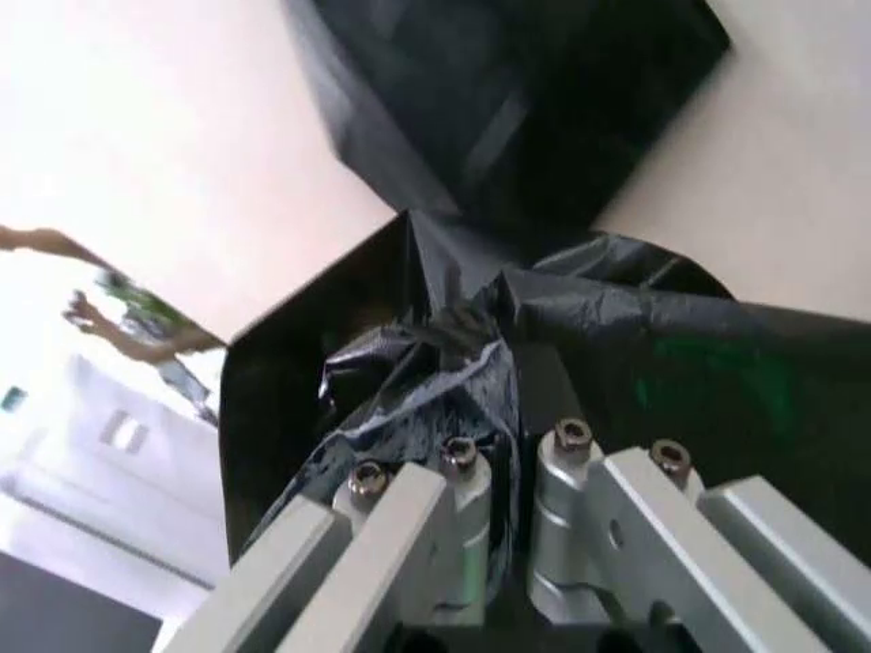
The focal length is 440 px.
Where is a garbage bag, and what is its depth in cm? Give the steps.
Pixel: (482, 109)
Opposite edges: (321, 112), (677, 112)
Apparent span = 677 - 321 = 356 px
Physical span ≈ 33.2 cm
Depth = focal length × physical span / apparent span = 440 × 33.2 / 356 = 41.0 cm
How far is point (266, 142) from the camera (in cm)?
50.6
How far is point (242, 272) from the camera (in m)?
0.634
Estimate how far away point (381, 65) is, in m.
0.386
